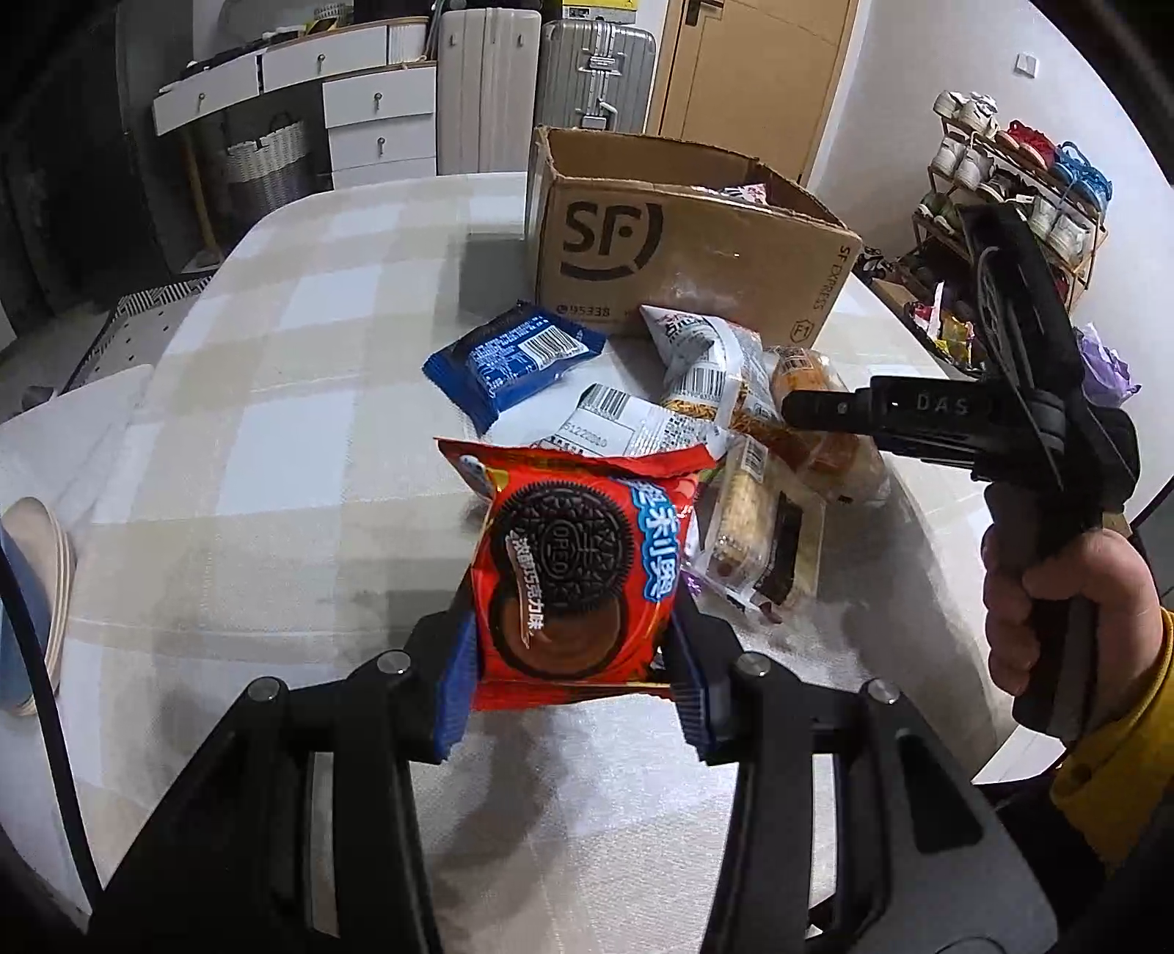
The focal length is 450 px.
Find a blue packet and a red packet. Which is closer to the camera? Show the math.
Blue packet: at (519, 352), depth: about 23.3 cm
Red packet: at (577, 564), depth: about 10.2 cm
Comparison: 10.2 < 23.3
Answer: red packet
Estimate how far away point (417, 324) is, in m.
0.283
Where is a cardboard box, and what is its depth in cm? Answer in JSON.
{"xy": [621, 233], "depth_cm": 22.7}
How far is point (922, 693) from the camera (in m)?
0.155
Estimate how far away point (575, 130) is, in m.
0.295
